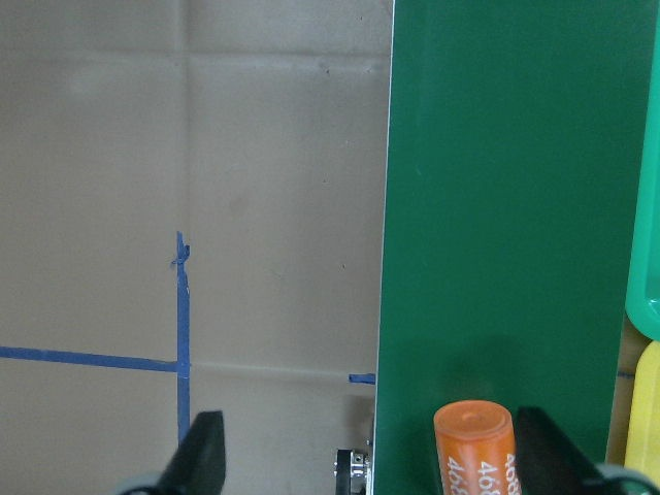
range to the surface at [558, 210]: 11.3 inches
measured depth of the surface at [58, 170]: 15.2 inches
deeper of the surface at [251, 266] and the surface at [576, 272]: The surface at [251, 266]
